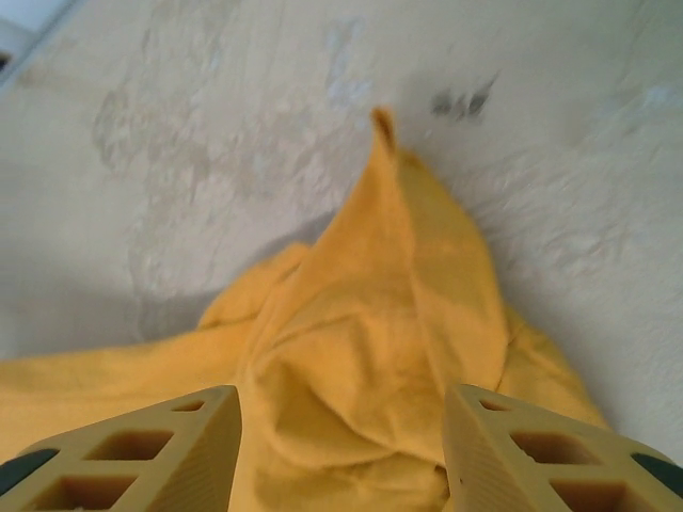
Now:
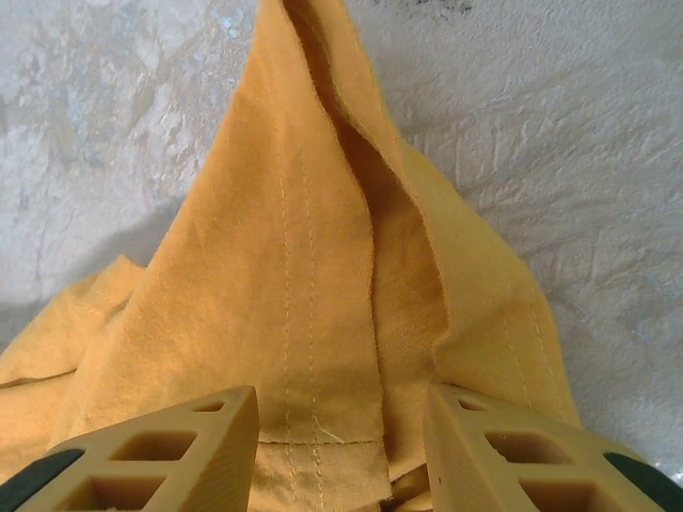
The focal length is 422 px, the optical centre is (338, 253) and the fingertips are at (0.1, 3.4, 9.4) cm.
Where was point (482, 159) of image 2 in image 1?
[488, 190]
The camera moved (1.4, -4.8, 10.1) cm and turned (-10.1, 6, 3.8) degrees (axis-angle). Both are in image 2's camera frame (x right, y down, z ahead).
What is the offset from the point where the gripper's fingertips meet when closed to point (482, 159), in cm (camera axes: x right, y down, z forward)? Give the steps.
Same point in image 1: (488, 190)
Lens distortion: small
Corrected for the turn = (488, 190) rotated by (10.1, -6, -3.8) degrees = (438, 106)
Disparity in y = 106 − 159 = -53 px
Pixels from centre = 106 − 253 = -147 px
Depth = (focal length × move down − pixels from centre × move ahead) ÷ disparity = (422 × (-4.8) − (-147) × 10.1) ÷ (-53) = (-2025.6 − (-1484.7)) ÷ (-53) = -540.9 ÷ (-53) = 10.2 cm
Right of the camera = (x − centre x) × depth ÷ focal length = (482 − 338) × 10.2 ÷ 422 = 3.5 cm
Down from the camera = (y − centre y) × depth ÷ focal length = (159 − 253) × 10.2 ÷ 422 = -2.3 cm
Offset = (right, down, depth) − fingertips = (3.5, -2.3, 10.2) − (0.1, 3.4, 9.4) = (3.4, -5.7, 0.8) cm
Would closing now pinch that exact spot? no
